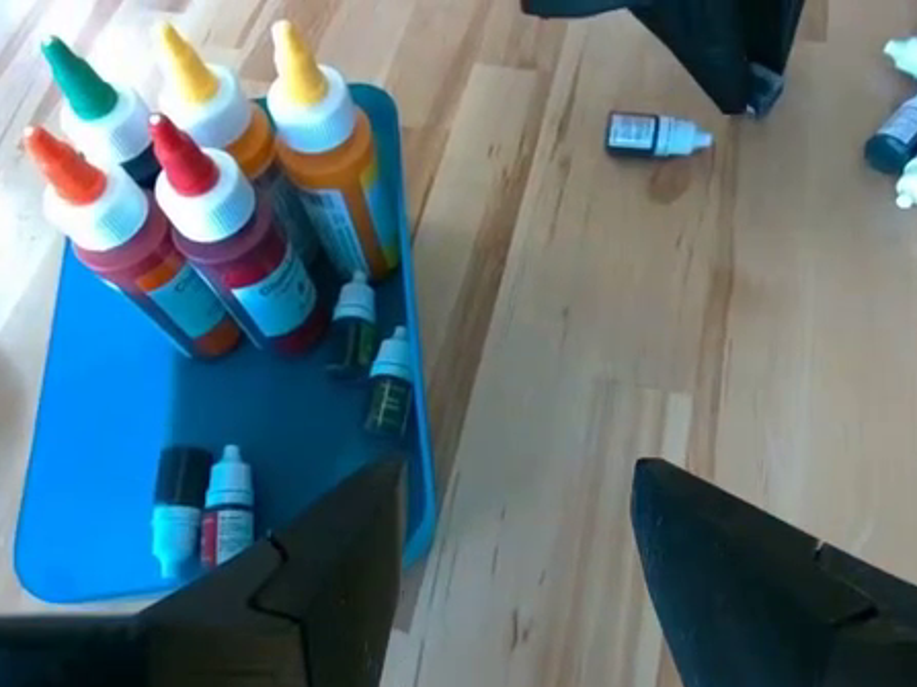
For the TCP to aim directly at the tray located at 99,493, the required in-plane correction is fourteen centimetres left and six centimetres down.
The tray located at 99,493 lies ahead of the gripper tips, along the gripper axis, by eleven centimetres.
